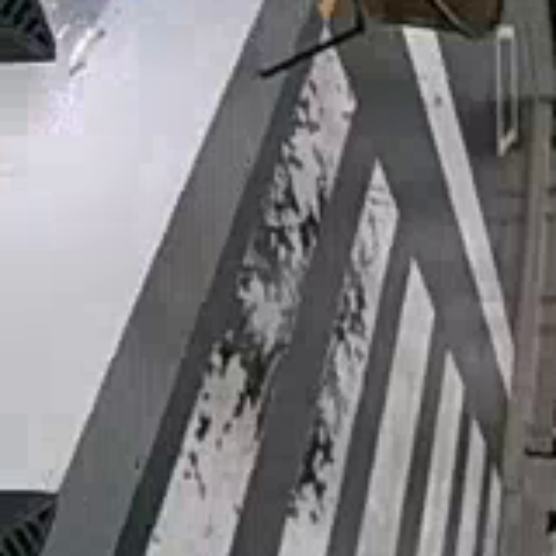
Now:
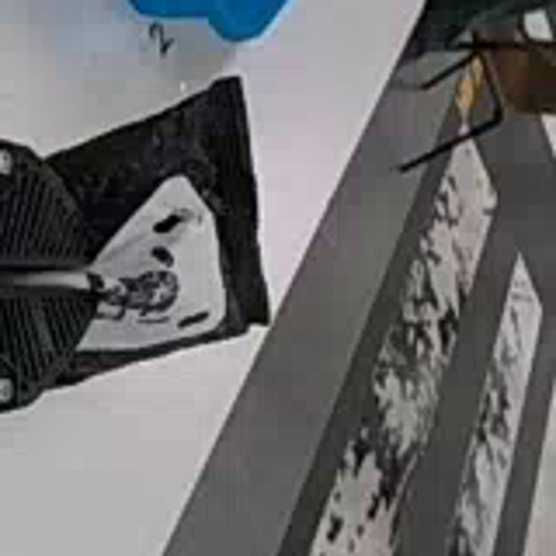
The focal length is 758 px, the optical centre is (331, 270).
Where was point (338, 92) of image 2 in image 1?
[215, 22]
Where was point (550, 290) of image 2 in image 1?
[406, 194]
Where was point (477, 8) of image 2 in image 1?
out of view
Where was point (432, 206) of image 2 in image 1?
[294, 113]
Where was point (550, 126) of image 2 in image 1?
[410, 37]
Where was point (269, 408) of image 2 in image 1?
[137, 315]
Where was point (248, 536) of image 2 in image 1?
[120, 439]
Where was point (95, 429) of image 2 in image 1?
[6, 355]
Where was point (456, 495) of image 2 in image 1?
[317, 389]
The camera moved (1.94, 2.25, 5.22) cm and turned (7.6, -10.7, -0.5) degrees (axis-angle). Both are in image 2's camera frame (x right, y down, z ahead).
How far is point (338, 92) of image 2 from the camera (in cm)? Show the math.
Match in image 1: (215, 22)
Lens distortion: small
Corrected for the turn = (215, 22) rotated by (-7.6, 10.7, 0.5) degrees = (361, 131)
Parallax in y = 131 − 92 = 39 px
Pixels from centre = 131 − 270 = -139 px
Depth = (focal length × move down − pixels from centre × move ahead) ÷ parallax = (758 × 2.25 − (-139) × 5.22) ÷ 39 = (1705.5 − (-725.58)) ÷ 39 = 2431.08 ÷ 39 = 62.3 cm
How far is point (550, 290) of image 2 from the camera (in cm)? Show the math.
Match in image 1: (406, 194)
Lens distortion: small
Corrected for the turn = (406, 194) rotated by (-7.6, 10.7, 0.5) degrees = (553, 295)
Parallax in y = 295 − 290 = 5 px, too small to triangulate
Depth ≈ 371.4 cm
